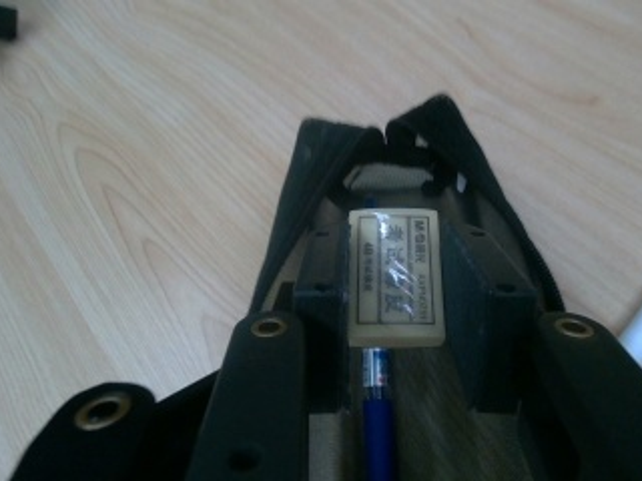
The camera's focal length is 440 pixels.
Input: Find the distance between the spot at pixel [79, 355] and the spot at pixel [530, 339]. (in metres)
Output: 0.218 metres.
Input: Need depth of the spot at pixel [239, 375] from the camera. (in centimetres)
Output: 6.2 centimetres.
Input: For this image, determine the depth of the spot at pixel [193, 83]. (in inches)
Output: 11.2 inches.
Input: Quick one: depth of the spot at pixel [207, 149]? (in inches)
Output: 10.2 inches.
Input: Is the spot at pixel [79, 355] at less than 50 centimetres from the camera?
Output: Yes.
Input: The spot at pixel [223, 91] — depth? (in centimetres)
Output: 27.6 centimetres.
